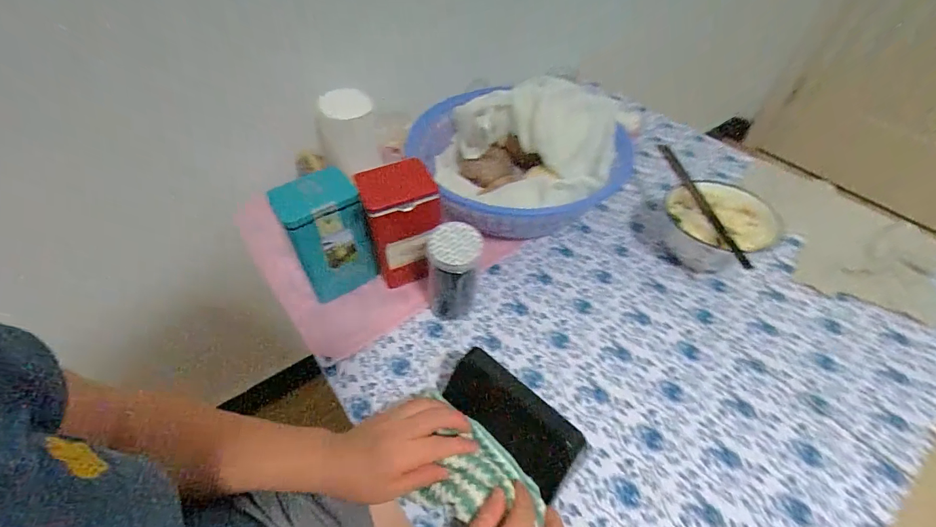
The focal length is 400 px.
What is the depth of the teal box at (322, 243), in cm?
47.6
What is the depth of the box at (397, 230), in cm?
49.1
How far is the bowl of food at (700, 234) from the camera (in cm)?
53.8
